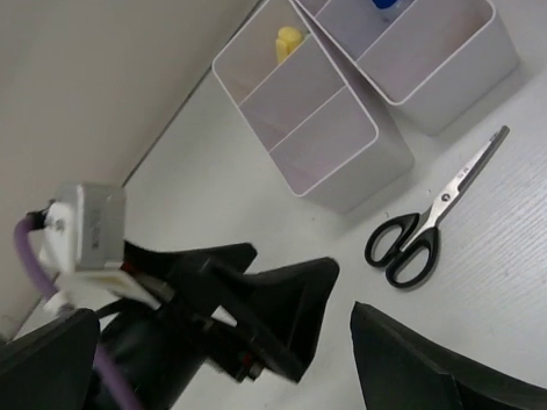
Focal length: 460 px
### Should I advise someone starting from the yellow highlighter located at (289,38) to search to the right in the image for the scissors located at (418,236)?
yes

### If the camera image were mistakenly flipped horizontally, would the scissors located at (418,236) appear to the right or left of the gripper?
left

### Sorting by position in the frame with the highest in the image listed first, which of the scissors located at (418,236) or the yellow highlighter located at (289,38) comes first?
the yellow highlighter

